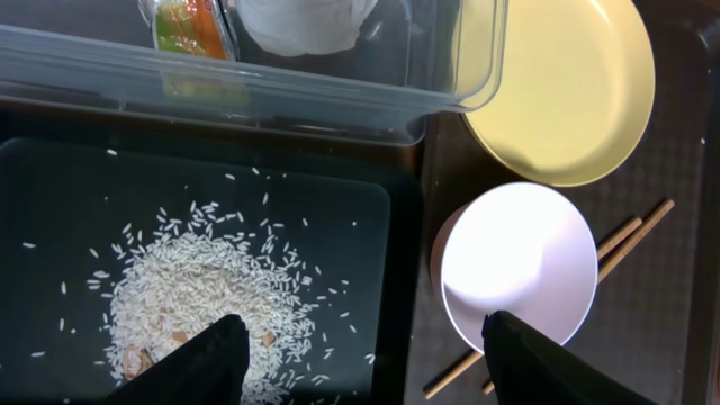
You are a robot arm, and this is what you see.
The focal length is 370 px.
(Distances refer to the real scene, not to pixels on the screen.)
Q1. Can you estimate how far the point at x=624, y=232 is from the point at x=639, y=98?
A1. 115 mm

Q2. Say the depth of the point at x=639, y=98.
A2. 306 mm

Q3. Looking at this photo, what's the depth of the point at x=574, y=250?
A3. 263 mm

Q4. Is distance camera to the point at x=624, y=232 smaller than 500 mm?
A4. yes

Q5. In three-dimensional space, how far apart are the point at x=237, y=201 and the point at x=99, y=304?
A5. 104 mm

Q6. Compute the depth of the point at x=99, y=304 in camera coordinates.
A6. 224 mm

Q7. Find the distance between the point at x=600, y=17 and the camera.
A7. 308 mm

